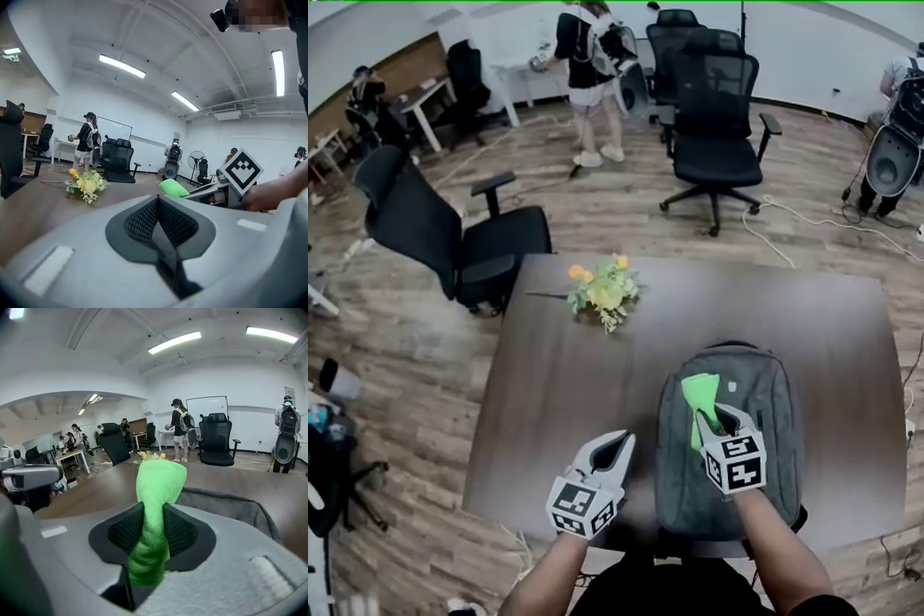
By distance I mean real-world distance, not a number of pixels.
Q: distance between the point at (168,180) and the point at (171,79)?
3272 mm
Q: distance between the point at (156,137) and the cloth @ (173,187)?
3701 mm
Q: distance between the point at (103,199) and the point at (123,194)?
114 mm
